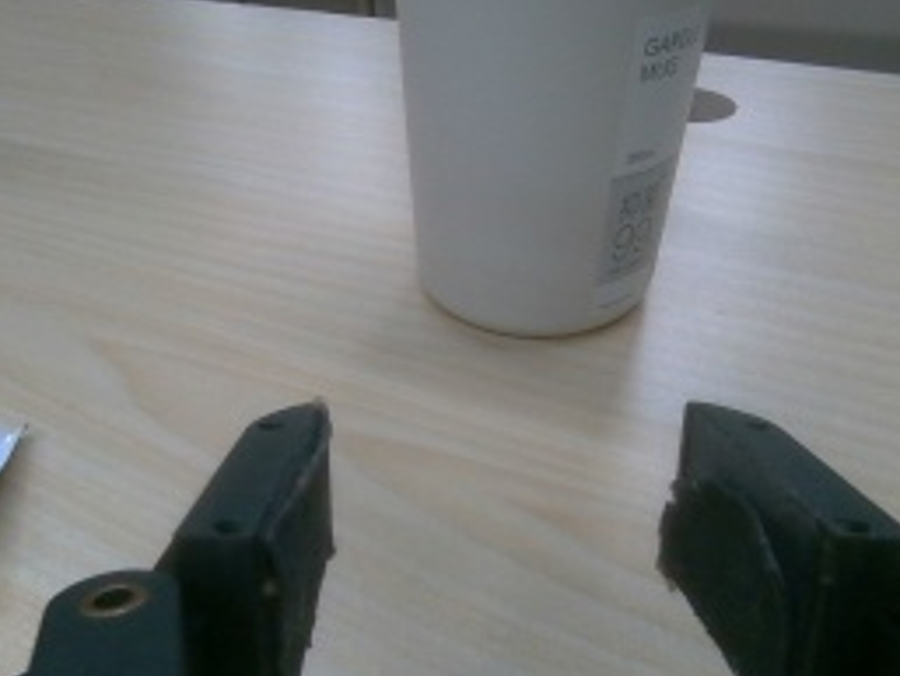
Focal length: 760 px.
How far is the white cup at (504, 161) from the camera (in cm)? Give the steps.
True size ≈ 6.6 cm
Edge pixels: (411, 161), (677, 161)
Size in the image = 677 - 411 = 266 px
Depth = focal length * true size / size in the image = 760 * 6.6 / 266 = 18.9 cm
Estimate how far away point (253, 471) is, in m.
0.08
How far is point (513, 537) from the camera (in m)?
0.16
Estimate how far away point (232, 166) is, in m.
0.30
